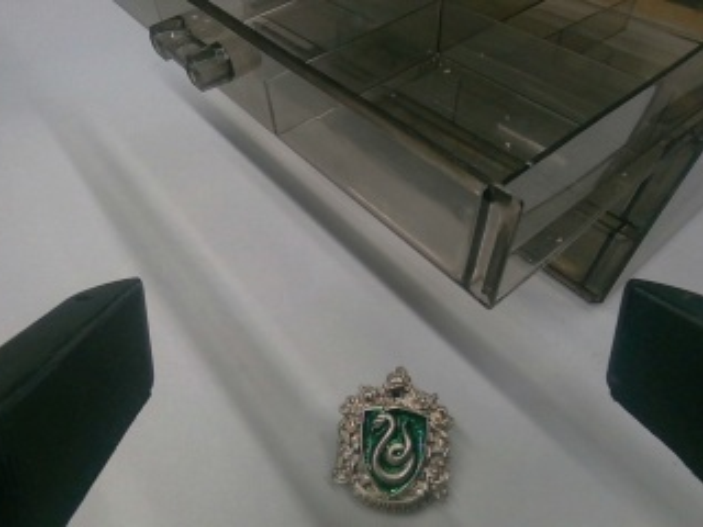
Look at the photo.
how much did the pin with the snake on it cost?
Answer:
can't tell from the photo
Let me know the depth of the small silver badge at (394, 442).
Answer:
13.7 cm
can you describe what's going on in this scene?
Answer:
a small ornate silvery badge with a green shield and a snake lies on a white surface. behind it is a smoky see-through plastic container with compartments, and the dark gripper fingers show at the left and right edges.
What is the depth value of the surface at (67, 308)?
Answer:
7.4 cm
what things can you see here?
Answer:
a snake badge, a smoky clear plastic container with compartments, and two dark gripper fingers.
